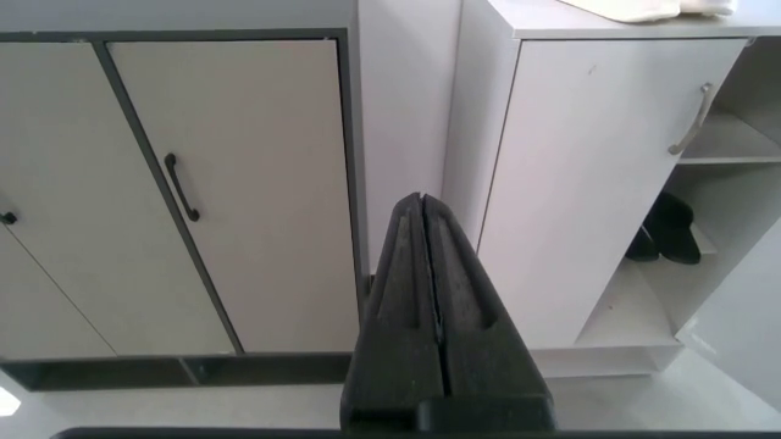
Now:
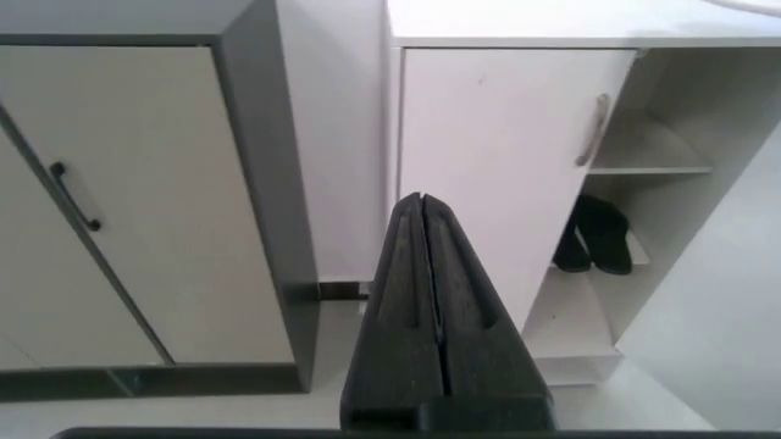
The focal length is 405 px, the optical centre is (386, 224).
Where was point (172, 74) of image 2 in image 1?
[296, 68]
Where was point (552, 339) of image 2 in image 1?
[609, 329]
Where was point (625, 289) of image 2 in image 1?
[687, 279]
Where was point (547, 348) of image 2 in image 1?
[604, 338]
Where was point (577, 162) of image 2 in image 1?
[670, 152]
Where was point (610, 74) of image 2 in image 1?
[718, 64]
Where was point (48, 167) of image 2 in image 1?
[162, 158]
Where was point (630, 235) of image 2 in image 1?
[693, 226]
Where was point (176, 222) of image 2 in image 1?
[272, 213]
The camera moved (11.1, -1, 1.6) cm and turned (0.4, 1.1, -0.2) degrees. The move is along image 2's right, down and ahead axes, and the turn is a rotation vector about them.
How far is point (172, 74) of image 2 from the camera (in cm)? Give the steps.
Match in image 1: (296, 68)
Lens distortion: small
Corrected for the turn = (296, 68) rotated by (-0.4, -1.1, 0.2) degrees = (289, 70)
Shift in x = 289 - 172 = 117 px
Pixels from centre = 289 - 386 = -97 px
Depth = (focal length × move right - pixels from centre × move ahead) / shift = (405 × 11.1 - (-97) × 1.6) / 117 = (4495.5 - (-155.2)) / 117 = 4650.7 / 117 = 39.7 cm
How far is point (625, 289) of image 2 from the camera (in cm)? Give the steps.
Match in image 1: (687, 279)
Lens distortion: small
Corrected for the turn = (687, 279) rotated by (-0.4, -1.1, 0.2) degrees = (675, 282)
Shift in x = 675 - 625 = 50 px
Pixels from centre = 675 - 386 = 289 px
Depth = (focal length × move right - pixels from centre × move ahead) / shift = (405 × 11.1 - 289 × 1.6) / 50 = (4495.5 - 462.4) / 50 = 4033.1 / 50 = 80.7 cm
